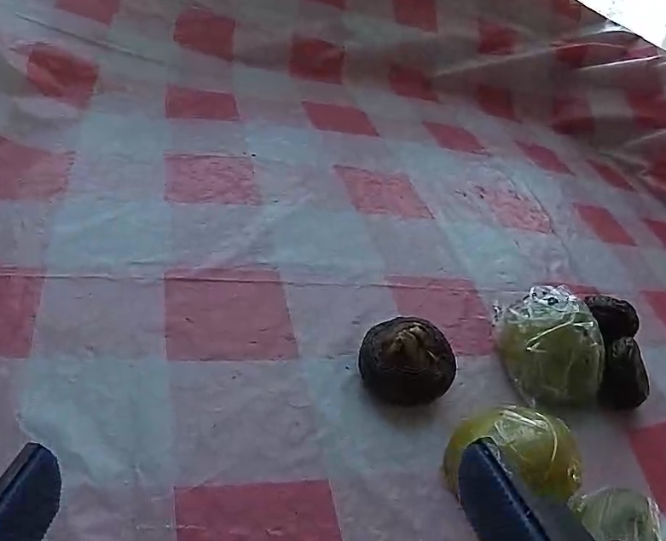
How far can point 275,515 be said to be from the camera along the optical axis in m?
0.17

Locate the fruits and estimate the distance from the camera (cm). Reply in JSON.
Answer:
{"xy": [550, 351], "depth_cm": 23.4}

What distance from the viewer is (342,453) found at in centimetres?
19.4

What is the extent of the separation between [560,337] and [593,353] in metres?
0.02

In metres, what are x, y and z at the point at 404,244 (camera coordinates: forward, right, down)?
(0.310, 0.043, -0.016)

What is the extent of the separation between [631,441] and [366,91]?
393 mm

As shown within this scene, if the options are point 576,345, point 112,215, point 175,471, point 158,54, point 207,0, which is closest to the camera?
point 175,471

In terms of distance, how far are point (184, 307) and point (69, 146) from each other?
0.16 m

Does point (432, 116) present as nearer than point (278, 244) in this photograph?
No

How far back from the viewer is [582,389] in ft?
0.76

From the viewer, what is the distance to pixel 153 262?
0.24m

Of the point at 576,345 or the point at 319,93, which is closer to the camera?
the point at 576,345

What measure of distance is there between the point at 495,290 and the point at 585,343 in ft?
0.25

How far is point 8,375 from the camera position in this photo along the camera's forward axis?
0.573 ft

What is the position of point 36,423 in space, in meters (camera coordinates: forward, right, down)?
(0.164, -0.107, 0.056)

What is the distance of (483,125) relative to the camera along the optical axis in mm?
526

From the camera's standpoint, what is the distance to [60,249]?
0.23 metres

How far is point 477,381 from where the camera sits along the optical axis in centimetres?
24.3
